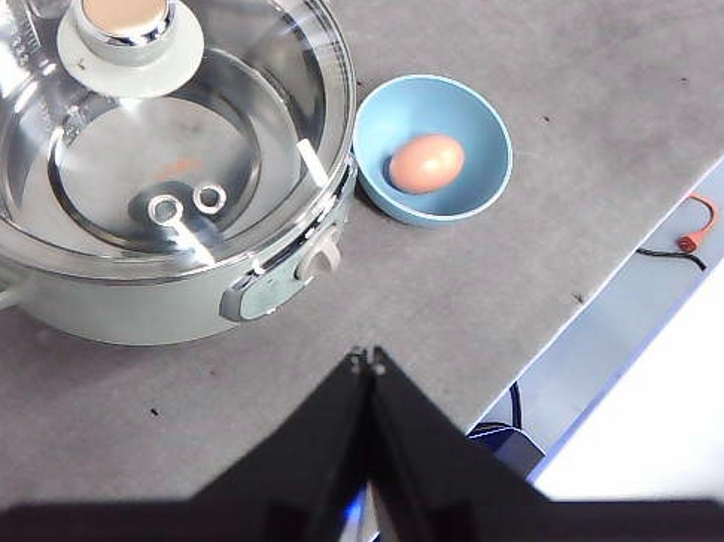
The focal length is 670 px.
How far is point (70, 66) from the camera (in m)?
0.333
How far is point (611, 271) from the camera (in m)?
0.527
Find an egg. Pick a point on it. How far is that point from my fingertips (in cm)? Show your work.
Where the fingertips would meet: at (366, 369), depth ≈ 13.3 cm
Egg: at (425, 163), depth ≈ 49.5 cm
Ahead = object depth - fingertip depth = 49.5 - 13.3 = 36.2 cm
Right of the fingertips ≈ 4.3 cm
Down from the fingertips ≈ -7.9 cm
Distance = sqrt(ahead^2 + right^2 + down^2) = sqrt(36.2^2 + 4.3^2 + (-7.9)^2) = 37.3 cm
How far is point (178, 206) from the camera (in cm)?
41.1
